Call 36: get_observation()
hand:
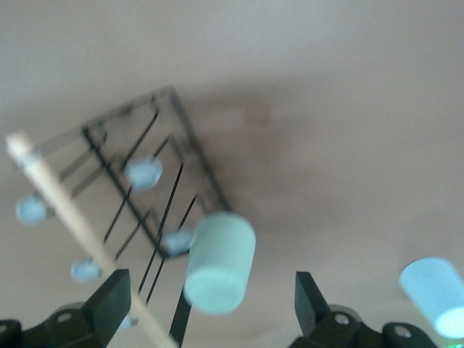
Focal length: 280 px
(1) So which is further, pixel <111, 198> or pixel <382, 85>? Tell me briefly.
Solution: The more distant is pixel <111, 198>.
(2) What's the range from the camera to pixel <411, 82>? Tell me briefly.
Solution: Roughly 31.6 cm from the viewpoint.
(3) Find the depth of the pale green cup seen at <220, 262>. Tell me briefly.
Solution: It's roughly 26.2 cm from the lens.
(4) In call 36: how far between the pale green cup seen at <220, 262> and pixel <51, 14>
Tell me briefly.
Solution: About 32.5 cm apart.
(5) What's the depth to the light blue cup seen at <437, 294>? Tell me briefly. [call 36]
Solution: 36.8 cm from the camera.
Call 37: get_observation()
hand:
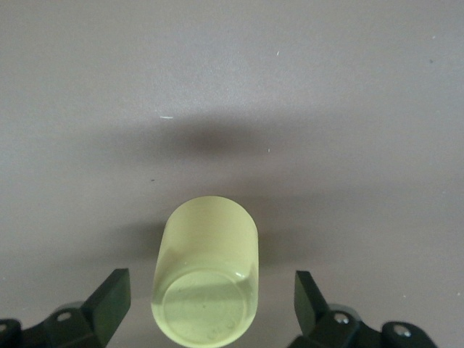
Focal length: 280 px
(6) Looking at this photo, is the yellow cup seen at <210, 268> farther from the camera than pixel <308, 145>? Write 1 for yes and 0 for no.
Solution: 0
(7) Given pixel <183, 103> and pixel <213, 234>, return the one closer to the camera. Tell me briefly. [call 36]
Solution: Pretty sure it's pixel <213, 234>.
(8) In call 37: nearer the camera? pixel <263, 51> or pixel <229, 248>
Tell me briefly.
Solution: Pixel <229, 248>, it seems.
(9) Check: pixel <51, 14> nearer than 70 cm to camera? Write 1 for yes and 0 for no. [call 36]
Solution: 1
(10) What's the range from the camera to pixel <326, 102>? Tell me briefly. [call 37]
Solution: It's roughly 21.1 cm from the lens.
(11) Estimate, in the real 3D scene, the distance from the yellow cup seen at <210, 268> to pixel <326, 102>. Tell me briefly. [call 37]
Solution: Estimated: 14.8 cm.
